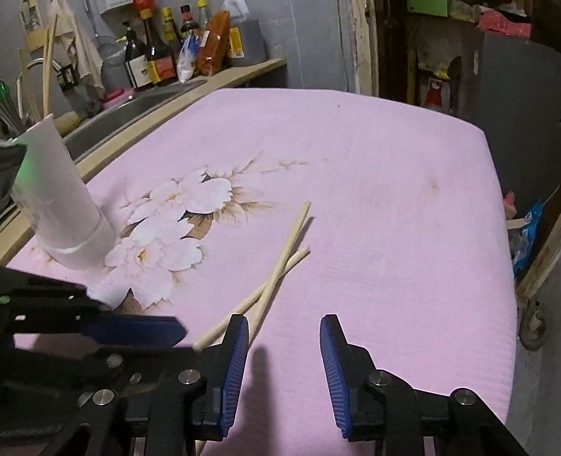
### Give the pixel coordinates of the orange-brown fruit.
no orange-brown fruit visible

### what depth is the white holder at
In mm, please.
174

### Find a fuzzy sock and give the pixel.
not found

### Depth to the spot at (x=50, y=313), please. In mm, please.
97

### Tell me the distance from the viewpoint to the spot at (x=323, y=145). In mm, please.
278

